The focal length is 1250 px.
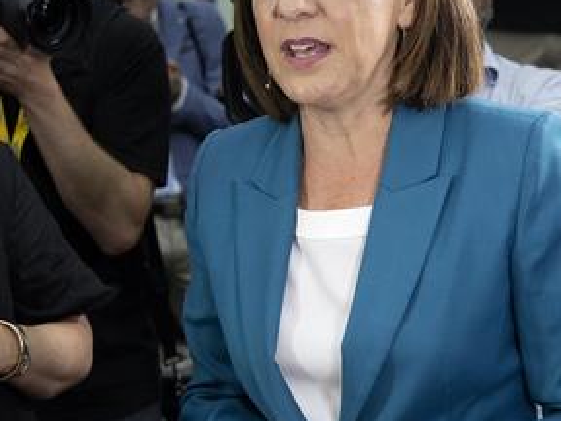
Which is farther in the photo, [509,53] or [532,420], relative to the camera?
[509,53]

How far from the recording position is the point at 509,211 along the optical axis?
149 cm

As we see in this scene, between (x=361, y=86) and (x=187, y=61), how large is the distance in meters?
3.06

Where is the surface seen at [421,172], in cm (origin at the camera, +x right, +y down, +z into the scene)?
(17, -5, 153)

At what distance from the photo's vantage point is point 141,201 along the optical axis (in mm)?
2192

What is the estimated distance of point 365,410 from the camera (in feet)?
4.91

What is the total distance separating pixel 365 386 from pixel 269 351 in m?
0.14

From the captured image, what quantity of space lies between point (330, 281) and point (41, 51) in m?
0.72

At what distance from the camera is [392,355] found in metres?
1.47

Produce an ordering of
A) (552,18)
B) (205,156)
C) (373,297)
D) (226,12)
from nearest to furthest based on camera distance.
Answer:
(373,297)
(205,156)
(552,18)
(226,12)

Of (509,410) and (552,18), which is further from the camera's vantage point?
(552,18)

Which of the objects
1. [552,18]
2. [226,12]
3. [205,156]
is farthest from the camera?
[226,12]

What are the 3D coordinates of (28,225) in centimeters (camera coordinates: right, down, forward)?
(-35, 2, 172)

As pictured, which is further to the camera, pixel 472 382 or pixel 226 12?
pixel 226 12

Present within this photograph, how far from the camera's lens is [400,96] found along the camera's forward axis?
5.26ft

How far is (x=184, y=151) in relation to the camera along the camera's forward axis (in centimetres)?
429

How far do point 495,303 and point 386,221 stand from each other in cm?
16

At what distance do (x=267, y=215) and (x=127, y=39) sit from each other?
0.75 metres

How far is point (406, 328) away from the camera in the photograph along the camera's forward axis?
1471 mm

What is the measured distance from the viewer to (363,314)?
1.48 meters

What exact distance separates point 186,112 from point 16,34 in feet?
7.12

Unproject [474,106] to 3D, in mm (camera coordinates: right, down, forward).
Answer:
(241, -130, 1592)

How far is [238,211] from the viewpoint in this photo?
5.40 ft
